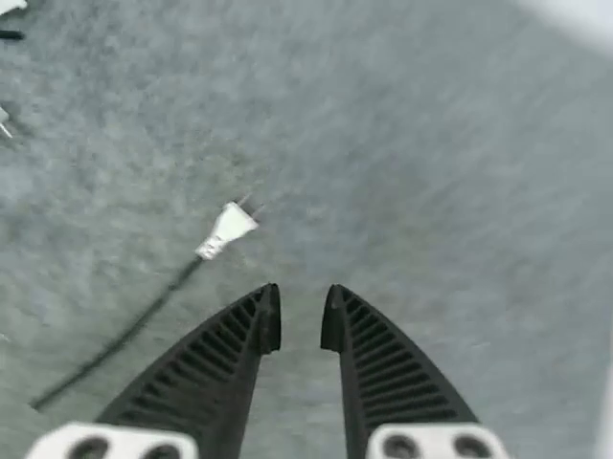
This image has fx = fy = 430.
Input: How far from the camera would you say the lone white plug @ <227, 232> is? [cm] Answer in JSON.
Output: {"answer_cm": 29.5}
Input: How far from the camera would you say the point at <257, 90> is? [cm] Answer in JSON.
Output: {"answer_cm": 30.4}
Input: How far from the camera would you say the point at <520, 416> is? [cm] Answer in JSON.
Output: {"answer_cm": 37.2}
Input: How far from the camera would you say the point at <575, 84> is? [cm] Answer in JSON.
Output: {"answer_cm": 38.9}
